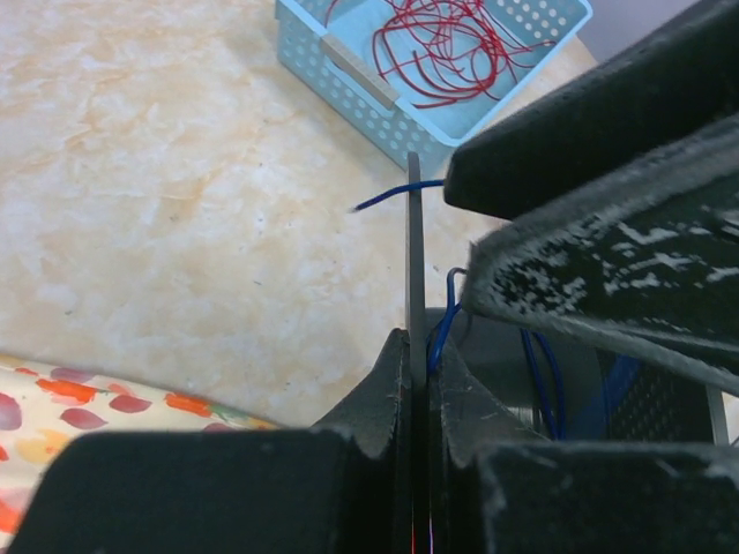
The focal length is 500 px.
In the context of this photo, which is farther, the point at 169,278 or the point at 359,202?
the point at 359,202

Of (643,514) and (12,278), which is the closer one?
(643,514)

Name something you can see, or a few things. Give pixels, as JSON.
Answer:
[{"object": "thin blue cable", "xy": [388, 195]}]

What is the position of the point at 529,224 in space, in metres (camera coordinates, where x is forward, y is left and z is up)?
(0.066, -0.022, 0.007)

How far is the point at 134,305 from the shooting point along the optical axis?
0.386 metres

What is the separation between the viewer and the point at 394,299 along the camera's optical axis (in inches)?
17.19

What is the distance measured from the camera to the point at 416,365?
0.366 ft

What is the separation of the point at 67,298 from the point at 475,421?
14.83 inches

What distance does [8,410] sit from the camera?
32.9 centimetres

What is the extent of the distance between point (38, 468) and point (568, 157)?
14.47 inches

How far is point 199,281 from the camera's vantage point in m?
0.404

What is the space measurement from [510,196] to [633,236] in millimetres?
41

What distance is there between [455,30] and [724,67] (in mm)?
539

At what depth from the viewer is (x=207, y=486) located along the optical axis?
0.107ft

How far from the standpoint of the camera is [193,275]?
40.5 centimetres

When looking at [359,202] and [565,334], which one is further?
[359,202]

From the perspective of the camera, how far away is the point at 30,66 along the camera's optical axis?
1.431ft

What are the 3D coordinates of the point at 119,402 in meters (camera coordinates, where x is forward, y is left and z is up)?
(0.352, 0.166, -0.084)
